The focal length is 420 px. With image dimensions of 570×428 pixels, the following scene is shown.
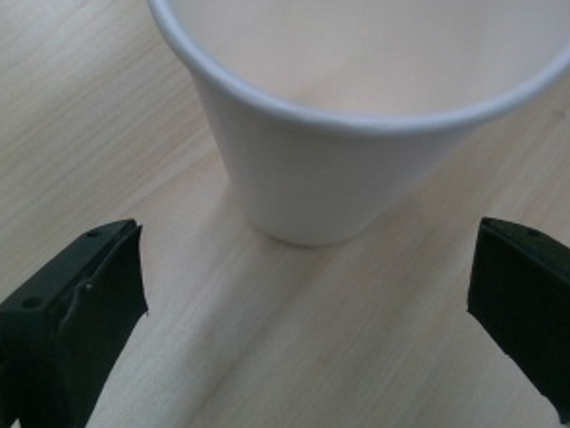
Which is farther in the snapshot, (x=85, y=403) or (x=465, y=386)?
(x=465, y=386)

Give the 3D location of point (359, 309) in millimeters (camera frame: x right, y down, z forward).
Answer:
(29, 37, 163)

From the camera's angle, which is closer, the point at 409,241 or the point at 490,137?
the point at 409,241

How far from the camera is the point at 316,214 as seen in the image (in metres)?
0.124

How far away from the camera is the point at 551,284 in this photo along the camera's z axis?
76 millimetres

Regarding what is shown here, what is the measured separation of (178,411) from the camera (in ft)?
0.479

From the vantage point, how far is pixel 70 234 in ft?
0.544

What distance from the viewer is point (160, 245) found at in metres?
0.167

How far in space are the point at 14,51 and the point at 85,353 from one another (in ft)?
0.625

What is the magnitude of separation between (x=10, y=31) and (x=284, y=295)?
0.611 ft

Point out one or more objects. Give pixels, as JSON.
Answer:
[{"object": "cup", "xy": [357, 128]}]

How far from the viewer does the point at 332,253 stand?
0.558 feet

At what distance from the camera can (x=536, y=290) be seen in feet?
0.263

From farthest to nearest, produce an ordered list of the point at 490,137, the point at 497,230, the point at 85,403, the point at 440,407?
the point at 490,137 → the point at 440,407 → the point at 497,230 → the point at 85,403

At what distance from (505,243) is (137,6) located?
207 mm

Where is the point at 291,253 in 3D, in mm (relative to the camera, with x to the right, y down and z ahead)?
(3, 16, 170)

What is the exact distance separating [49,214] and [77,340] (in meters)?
0.122

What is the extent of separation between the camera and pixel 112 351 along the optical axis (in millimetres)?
78
